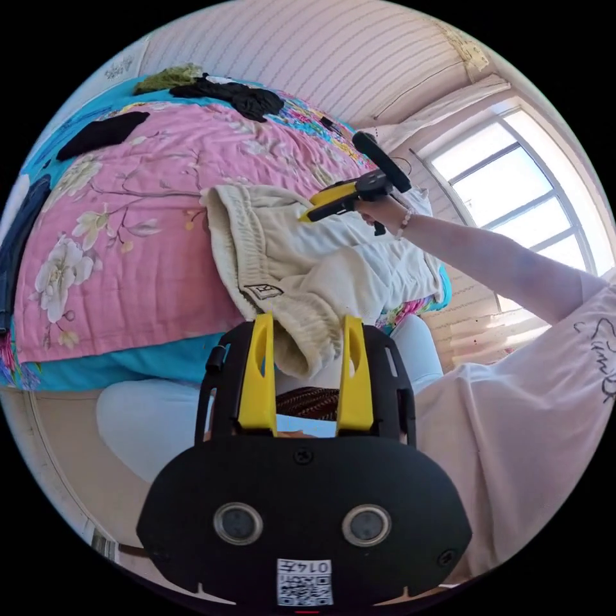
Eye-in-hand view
### What's the distance to the spot at [295, 159] from the camera position? In millimeters, please.
453 mm

### What's the distance to the spot at [251, 298] from the camera position? In millimeters, please.
240 mm

### What's the distance to the spot at [296, 474] from the camera position? In millimeters, please.
41 mm

### What's the distance to the spot at [197, 353] from the camera position? In millimeters, please.
227 mm

### What's the distance to the spot at [153, 298] from the camera position? In millimeters, please.
178 mm

### What's the distance to the spot at [407, 230] from the camera position? In millimeters, please.
286 mm

